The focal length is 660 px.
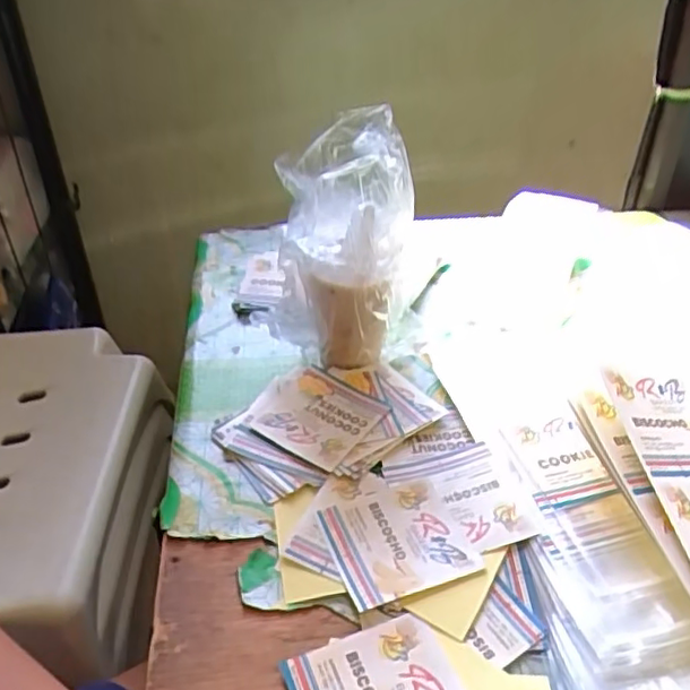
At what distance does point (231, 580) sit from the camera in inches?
13.80

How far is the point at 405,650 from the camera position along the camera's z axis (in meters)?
0.320

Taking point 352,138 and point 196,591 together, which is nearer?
point 196,591

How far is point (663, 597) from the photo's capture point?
0.328 meters

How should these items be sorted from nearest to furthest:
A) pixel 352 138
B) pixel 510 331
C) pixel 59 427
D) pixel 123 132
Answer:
pixel 352 138 → pixel 510 331 → pixel 59 427 → pixel 123 132

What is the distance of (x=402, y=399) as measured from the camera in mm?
452

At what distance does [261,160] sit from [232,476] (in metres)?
0.557

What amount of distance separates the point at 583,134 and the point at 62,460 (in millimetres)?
885

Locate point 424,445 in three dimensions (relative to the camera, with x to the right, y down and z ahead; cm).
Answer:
(5.2, 6.5, 43.0)

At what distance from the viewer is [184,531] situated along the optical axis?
372 mm

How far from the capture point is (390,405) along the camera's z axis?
44.6 centimetres

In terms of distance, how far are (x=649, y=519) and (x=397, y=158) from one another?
23.3cm

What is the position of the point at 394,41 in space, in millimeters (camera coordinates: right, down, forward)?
(49, -305, 667)

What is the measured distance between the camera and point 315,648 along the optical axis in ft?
1.059

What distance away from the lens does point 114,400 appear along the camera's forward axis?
1.897 feet

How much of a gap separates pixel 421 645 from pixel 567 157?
927 mm

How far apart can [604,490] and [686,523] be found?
0.197ft

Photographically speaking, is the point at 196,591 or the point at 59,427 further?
the point at 59,427

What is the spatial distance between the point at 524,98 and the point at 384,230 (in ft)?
2.187

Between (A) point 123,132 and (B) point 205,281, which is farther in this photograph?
(A) point 123,132

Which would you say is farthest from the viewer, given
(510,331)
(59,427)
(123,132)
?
(123,132)

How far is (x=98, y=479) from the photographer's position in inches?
20.97

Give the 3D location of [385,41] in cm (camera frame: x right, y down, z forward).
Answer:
(4.0, -29.9, 65.3)
